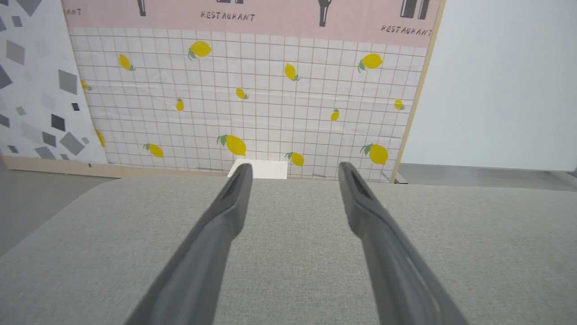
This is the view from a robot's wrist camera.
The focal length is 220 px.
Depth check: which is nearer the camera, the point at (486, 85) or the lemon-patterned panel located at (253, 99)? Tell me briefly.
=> The lemon-patterned panel located at (253, 99), by the look of it.
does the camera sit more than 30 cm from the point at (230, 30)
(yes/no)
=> yes
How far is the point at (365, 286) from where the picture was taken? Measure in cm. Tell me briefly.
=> Depth: 21.5 cm.
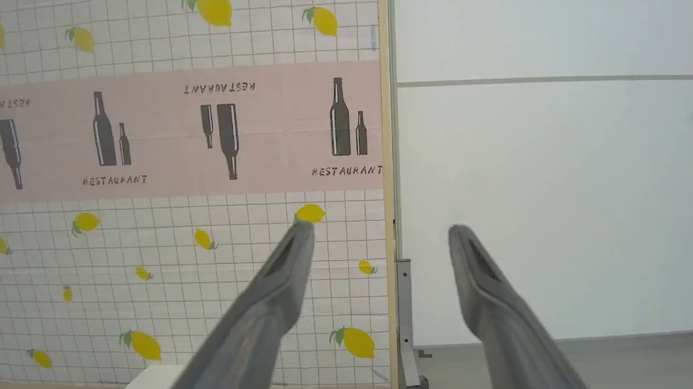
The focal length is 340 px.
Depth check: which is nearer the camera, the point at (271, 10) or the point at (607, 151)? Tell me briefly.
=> The point at (271, 10), by the look of it.
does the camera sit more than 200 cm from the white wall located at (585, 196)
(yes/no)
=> no
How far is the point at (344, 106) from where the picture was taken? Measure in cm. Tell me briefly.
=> Depth: 83.8 cm.
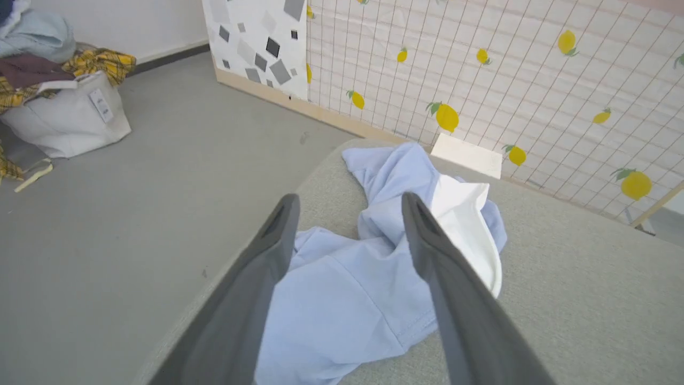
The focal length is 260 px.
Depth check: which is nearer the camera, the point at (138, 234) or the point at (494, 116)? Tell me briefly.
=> The point at (138, 234), by the look of it.
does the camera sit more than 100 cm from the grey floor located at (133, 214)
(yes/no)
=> no
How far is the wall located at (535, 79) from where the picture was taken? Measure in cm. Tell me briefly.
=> Depth: 71.7 cm.
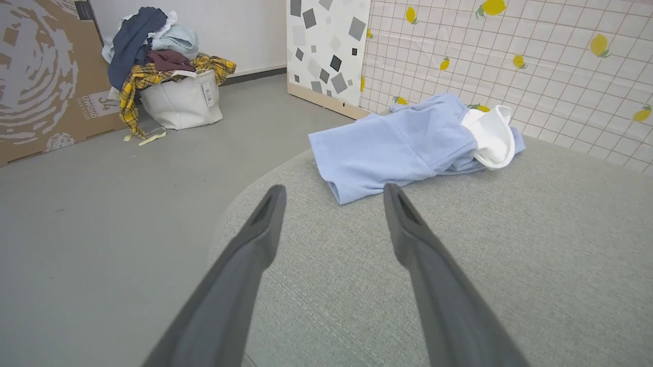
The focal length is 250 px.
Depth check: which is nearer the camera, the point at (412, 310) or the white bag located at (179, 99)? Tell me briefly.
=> The point at (412, 310), by the look of it.
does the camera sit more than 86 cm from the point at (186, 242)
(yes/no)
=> no
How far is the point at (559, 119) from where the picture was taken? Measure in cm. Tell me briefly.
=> Depth: 78.4 cm.
